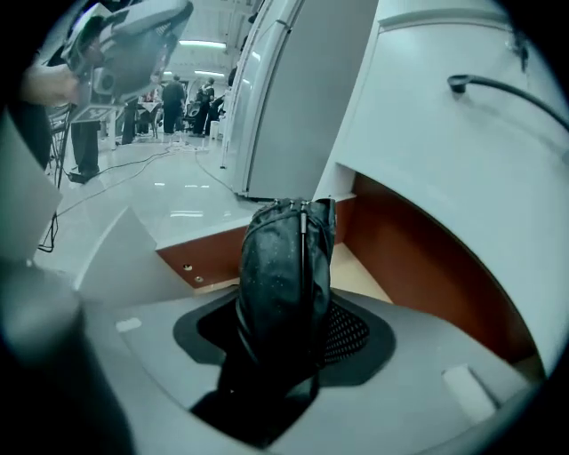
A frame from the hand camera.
depth reading for the spot at pixel [202, 171] = 30 inches
depth at the spot at pixel [292, 293] = 3 inches
more remote of the spot at pixel [204, 210] and the spot at pixel [247, 208] = The spot at pixel [247, 208]
the spot at pixel [190, 224] distance from viewpoint = 15 inches
distance from the spot at pixel [292, 293] to the spot at pixel [202, 171] = 38 inches
camera depth of the spot at pixel [246, 183] = 20 inches
the spot at pixel [305, 114] camera range = 16 inches
